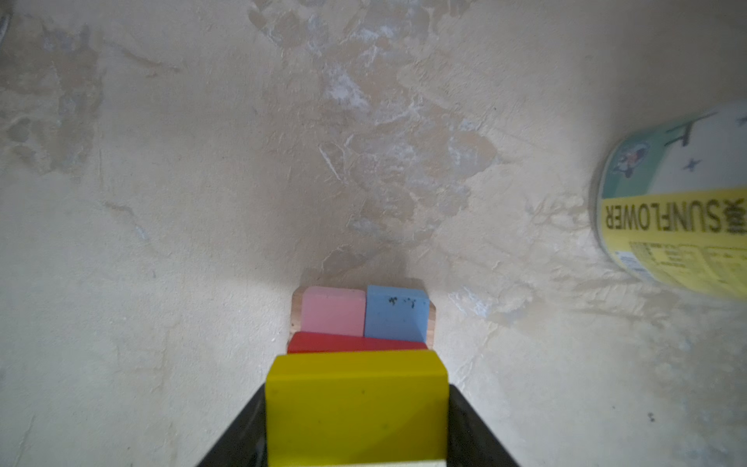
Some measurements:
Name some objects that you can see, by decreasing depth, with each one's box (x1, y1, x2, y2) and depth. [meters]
- pink block: [301, 286, 366, 337]; 0.120 m
- blue block: [364, 286, 430, 342]; 0.120 m
- red block: [287, 331, 427, 354]; 0.111 m

